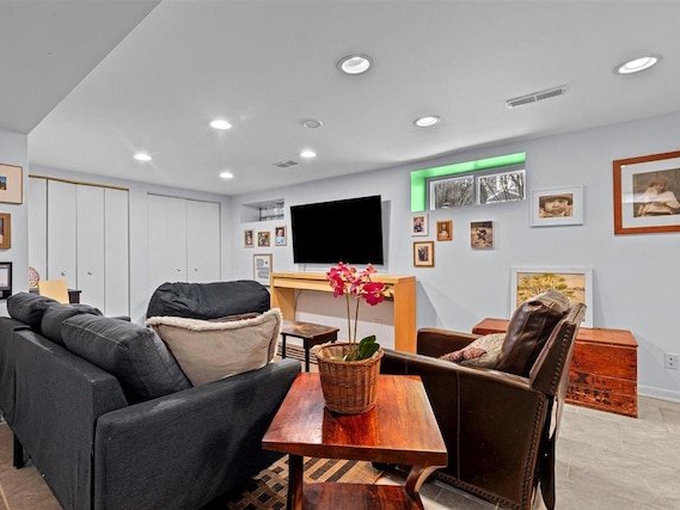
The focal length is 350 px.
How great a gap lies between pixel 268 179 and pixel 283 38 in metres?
3.38

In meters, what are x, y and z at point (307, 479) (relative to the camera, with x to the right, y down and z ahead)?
(-0.17, 1.15, 1.81)

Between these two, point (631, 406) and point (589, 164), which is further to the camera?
point (589, 164)

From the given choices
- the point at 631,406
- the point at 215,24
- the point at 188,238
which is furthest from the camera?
the point at 188,238

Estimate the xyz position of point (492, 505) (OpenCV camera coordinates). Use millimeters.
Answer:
(707, 1168, 1687)

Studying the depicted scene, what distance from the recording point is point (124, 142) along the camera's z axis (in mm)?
3348

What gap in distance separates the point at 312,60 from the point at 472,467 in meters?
2.25

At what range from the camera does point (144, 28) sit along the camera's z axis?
1.67 meters

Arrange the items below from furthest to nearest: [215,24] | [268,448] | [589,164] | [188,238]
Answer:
[188,238] > [589,164] > [215,24] > [268,448]

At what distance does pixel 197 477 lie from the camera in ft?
4.34

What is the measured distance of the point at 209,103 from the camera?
252cm

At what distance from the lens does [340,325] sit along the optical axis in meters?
4.92

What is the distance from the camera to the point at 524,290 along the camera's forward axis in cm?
354

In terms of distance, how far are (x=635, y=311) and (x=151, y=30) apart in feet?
13.0

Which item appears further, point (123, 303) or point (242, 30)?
point (123, 303)

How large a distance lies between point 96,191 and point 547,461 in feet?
18.4

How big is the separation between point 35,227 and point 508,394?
5.25 metres

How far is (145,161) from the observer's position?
13.3ft

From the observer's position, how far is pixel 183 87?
227cm

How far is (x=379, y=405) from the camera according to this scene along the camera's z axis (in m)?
1.33

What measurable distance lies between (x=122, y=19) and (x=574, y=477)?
9.94ft

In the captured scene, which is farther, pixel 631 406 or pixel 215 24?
pixel 631 406

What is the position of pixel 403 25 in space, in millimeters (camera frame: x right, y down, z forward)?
(303, -1113, 1737)
